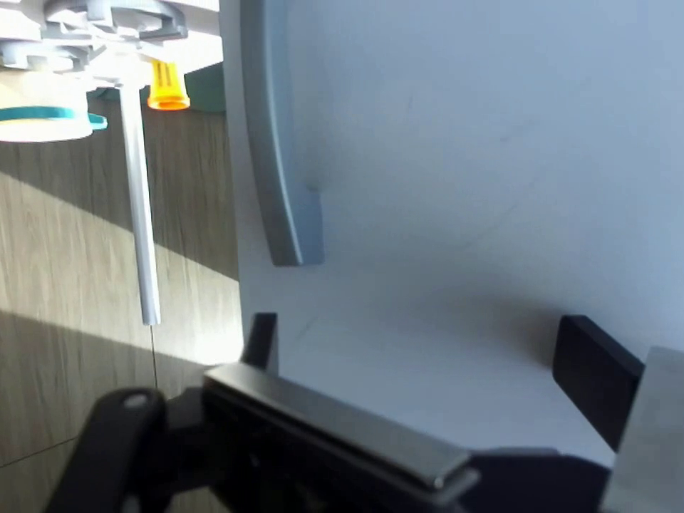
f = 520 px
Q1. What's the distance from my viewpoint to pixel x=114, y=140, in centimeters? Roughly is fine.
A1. 216 centimeters

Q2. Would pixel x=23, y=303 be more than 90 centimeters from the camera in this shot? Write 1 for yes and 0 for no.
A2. 1

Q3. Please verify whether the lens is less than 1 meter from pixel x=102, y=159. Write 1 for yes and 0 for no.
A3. 0

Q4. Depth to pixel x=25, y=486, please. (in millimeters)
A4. 2021 millimeters

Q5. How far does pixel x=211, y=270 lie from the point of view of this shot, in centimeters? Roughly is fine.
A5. 261 centimeters

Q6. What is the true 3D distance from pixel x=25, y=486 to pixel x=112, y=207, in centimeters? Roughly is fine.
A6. 117 centimeters

